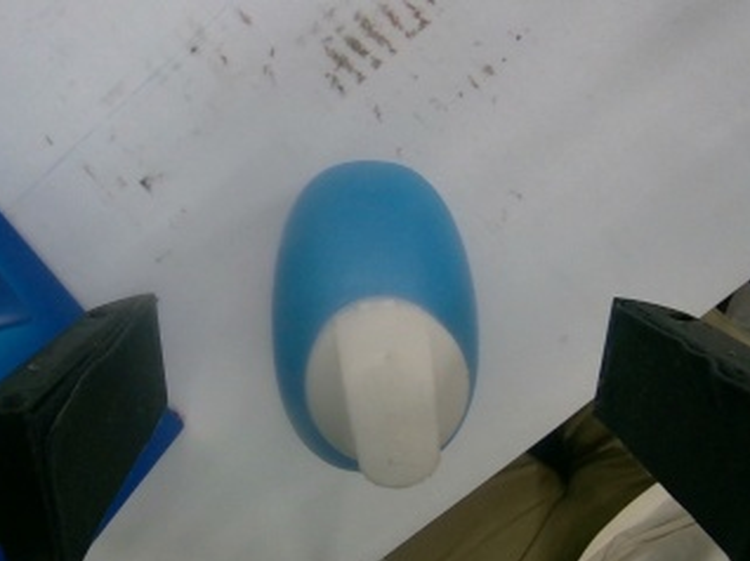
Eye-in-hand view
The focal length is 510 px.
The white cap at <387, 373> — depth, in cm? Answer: Estimated at 9 cm.
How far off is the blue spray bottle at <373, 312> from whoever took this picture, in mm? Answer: Looks like 101 mm.
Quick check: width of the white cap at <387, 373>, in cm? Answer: Somewhere near 3 cm.
